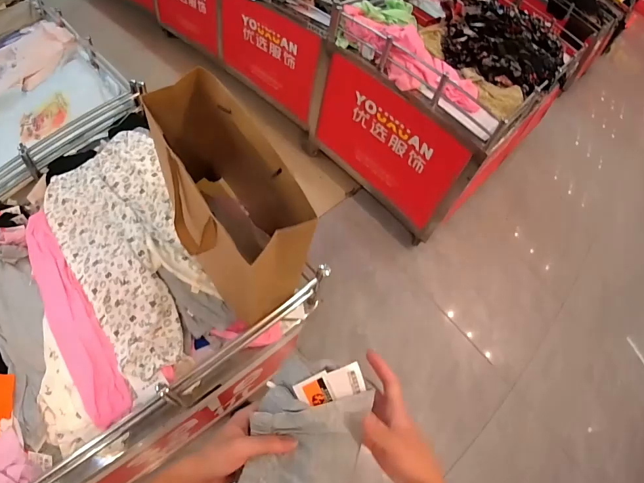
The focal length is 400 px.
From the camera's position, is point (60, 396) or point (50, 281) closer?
point (60, 396)

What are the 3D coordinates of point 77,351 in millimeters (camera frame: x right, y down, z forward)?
(-491, 220, 686)

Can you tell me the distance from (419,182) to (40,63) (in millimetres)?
1560

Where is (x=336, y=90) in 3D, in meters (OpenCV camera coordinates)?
(0.075, -0.645, 1.644)

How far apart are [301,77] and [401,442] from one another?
1.715m

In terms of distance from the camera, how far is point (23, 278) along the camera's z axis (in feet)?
2.416

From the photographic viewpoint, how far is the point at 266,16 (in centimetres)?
166.0

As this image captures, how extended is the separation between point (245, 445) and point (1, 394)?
2.153 feet

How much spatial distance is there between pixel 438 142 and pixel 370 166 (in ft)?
1.410

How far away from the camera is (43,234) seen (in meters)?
0.770

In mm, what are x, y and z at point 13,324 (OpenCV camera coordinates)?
(-682, 179, 689)

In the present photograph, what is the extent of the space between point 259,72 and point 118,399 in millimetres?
1796

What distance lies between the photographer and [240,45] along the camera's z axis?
194.7cm

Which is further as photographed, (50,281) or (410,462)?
(50,281)

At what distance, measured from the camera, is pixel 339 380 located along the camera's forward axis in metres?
0.400

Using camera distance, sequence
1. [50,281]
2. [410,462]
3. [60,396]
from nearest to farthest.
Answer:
[410,462], [60,396], [50,281]

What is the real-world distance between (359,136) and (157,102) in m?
1.292

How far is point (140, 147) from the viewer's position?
0.884 metres

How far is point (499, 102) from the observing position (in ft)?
4.493

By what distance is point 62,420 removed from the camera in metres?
0.629

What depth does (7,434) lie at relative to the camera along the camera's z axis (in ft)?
1.828

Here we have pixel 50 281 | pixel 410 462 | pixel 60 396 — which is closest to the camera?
pixel 410 462
